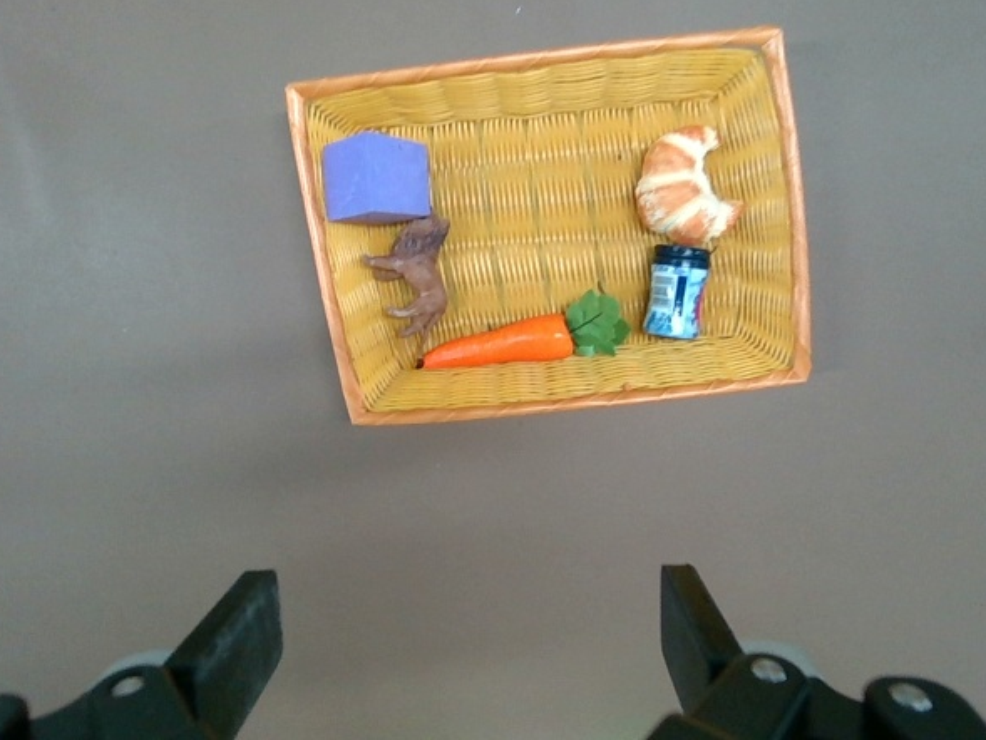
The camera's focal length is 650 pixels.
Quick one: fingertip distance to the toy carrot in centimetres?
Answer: 41.2
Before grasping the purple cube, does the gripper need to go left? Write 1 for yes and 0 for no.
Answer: 1
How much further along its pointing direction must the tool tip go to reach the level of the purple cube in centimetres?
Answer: 34.9
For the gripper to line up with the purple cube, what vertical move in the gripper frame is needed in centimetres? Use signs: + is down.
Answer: -14.7
